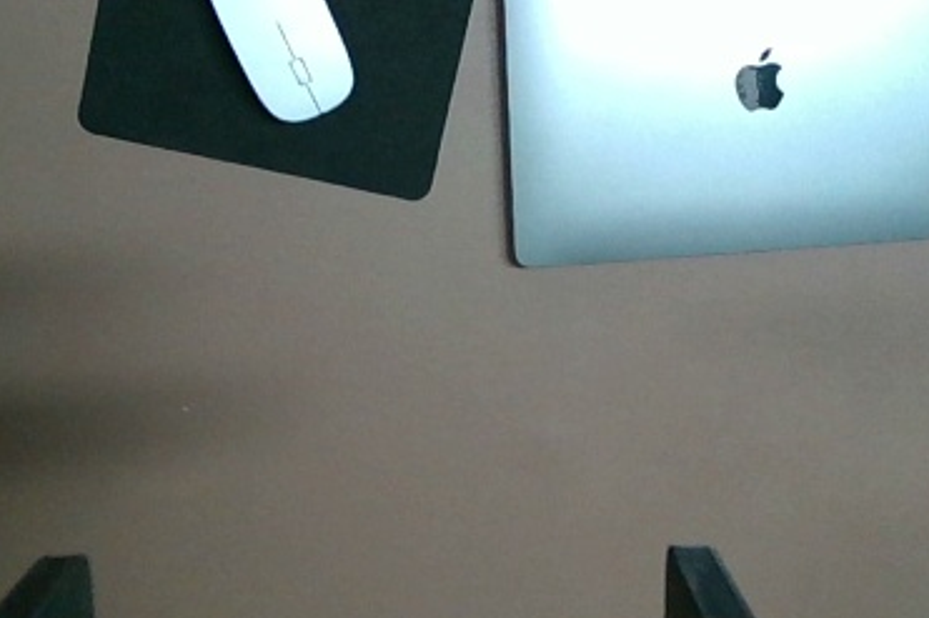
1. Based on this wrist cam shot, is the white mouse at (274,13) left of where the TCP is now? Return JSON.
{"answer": true}
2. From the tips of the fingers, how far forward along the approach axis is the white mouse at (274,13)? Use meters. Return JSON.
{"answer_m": 0.38}
